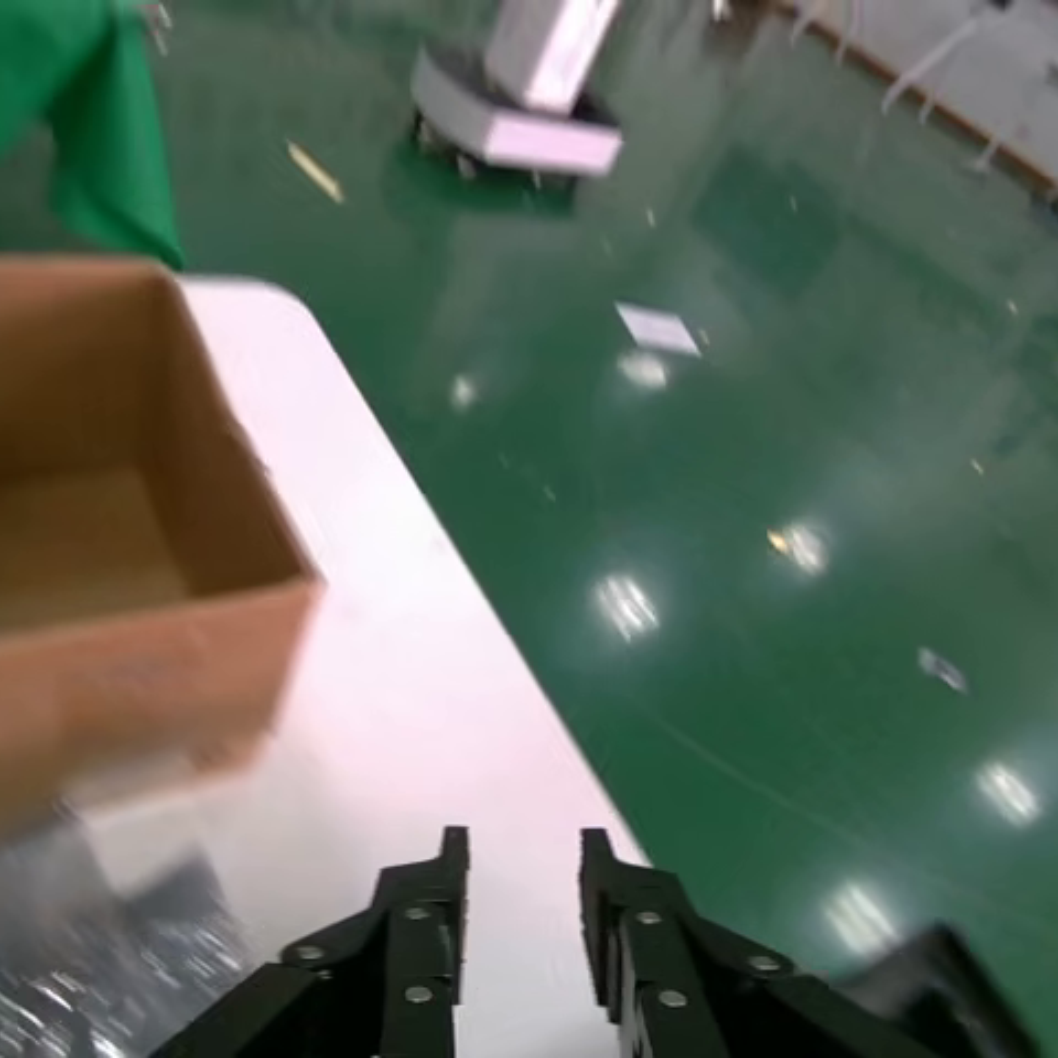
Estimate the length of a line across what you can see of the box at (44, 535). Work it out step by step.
Physical size ≈ 27.1 cm
Edges: (44, 258), (44, 803)
Apparent size = 803 − 258 = 545 px
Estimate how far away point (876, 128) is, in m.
5.571
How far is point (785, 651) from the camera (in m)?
1.866
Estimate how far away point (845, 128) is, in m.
5.271
